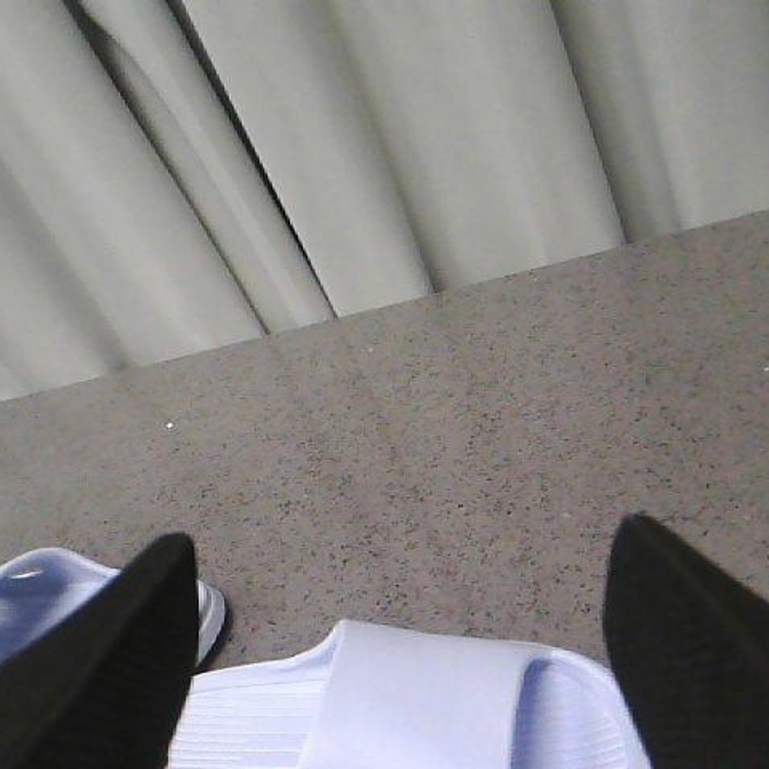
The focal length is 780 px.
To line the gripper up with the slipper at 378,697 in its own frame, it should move 0.8 centimeters left and 15.1 centimeters down.
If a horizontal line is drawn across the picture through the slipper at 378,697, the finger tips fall above it.
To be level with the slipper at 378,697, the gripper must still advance 13.7 centimeters.
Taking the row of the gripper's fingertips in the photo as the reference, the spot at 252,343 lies above it.
